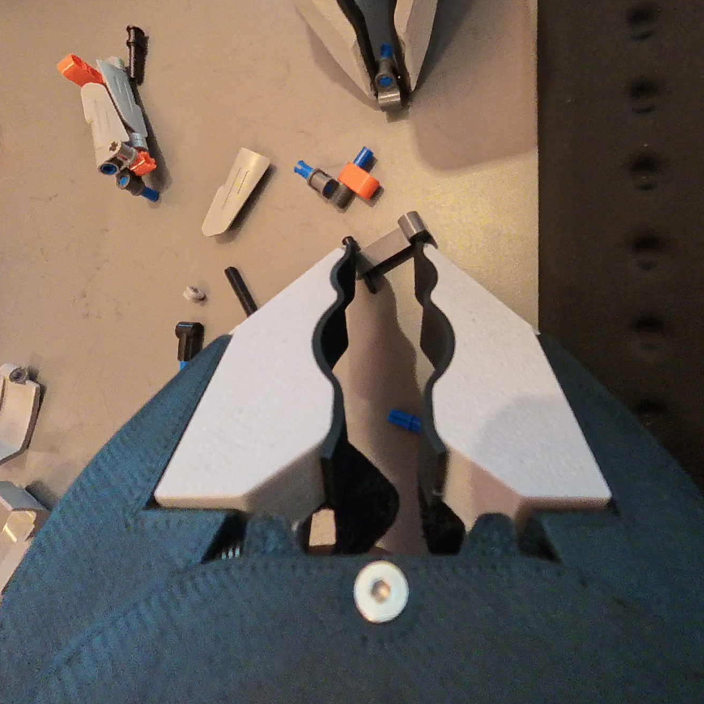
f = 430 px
<question>Taking the point at x=281, y=416 as the reference, how far behind it is the point at x=259, y=93 in depth?
A) 5 centimetres
B) 9 centimetres</question>
<answer>B) 9 centimetres</answer>
<question>Which of these is closer to the viewer: the point at x=351, y=633 or the point at x=548, y=345?
A) the point at x=548, y=345
B) the point at x=351, y=633</question>
<answer>B) the point at x=351, y=633</answer>
<question>Seen from the camera, which is farther off, the point at x=638, y=463 or the point at x=261, y=271?
A) the point at x=261, y=271
B) the point at x=638, y=463</question>
<answer>A) the point at x=261, y=271</answer>
<question>So is the point at x=430, y=404 further from the camera than 20 centimetres, would you say?
A) No
B) Yes</question>
<answer>A) No</answer>
<question>I want to know how far the point at x=351, y=633 is from the point at x=638, y=463.
A) 5 centimetres
B) 9 centimetres
C) 3 centimetres
D) 2 centimetres</question>
<answer>A) 5 centimetres</answer>
